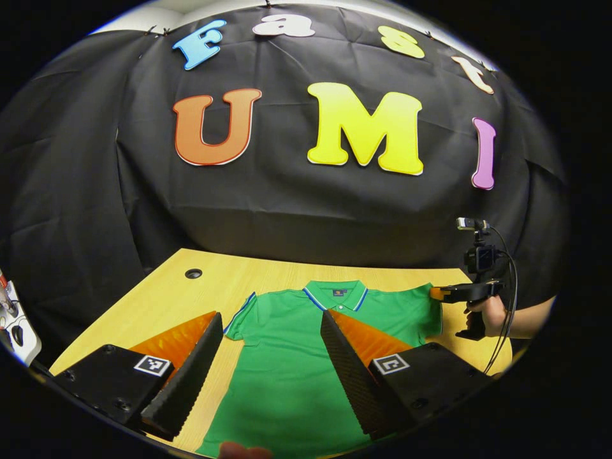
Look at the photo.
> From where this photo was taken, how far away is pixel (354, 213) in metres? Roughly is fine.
0.56
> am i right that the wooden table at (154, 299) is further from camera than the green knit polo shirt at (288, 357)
Yes.
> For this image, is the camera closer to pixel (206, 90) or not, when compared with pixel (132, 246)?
Yes.
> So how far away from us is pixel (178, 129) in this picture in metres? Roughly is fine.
0.48
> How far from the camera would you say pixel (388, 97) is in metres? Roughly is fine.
0.44
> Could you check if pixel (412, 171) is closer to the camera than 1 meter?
Yes.
